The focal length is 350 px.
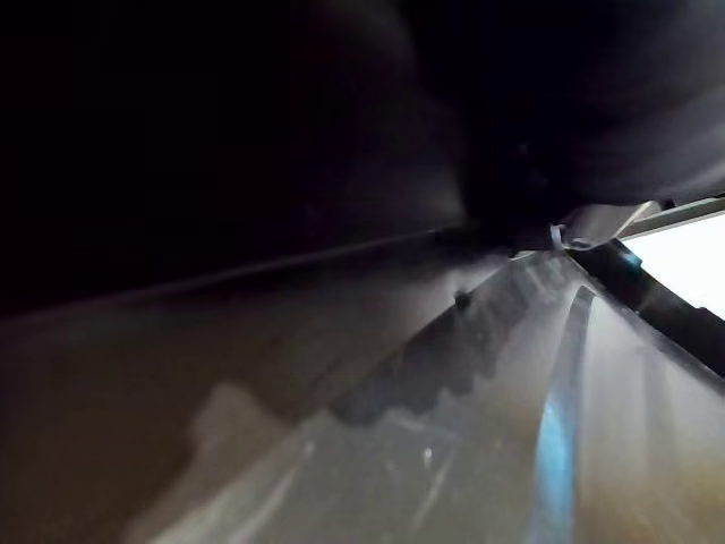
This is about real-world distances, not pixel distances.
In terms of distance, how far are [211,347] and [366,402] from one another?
0.043 metres

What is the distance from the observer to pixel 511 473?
11.6 cm

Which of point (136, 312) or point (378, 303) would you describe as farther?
point (378, 303)

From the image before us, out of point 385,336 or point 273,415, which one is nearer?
point 273,415

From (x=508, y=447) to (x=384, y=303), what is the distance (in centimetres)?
6.5

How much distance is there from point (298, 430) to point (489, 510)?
65 mm

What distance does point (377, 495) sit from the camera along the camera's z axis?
86mm

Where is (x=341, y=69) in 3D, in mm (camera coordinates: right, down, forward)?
(-7, -55, 88)

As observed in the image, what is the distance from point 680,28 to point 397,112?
0.066m

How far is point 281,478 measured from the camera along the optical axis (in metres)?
0.074

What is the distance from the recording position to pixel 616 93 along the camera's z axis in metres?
0.090

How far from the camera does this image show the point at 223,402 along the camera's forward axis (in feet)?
0.240

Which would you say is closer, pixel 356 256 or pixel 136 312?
pixel 136 312

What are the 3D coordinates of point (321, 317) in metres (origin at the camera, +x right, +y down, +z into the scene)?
(-0.014, 0.007, 0.098)

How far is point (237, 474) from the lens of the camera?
0.069m

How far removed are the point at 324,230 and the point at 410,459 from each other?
0.069 m

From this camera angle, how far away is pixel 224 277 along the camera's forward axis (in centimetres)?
8.4

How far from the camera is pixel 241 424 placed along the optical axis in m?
0.074

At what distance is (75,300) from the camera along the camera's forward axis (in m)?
0.063

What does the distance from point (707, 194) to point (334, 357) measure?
13.9 centimetres

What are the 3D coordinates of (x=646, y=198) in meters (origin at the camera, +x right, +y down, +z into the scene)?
(0.097, -0.033, 0.125)
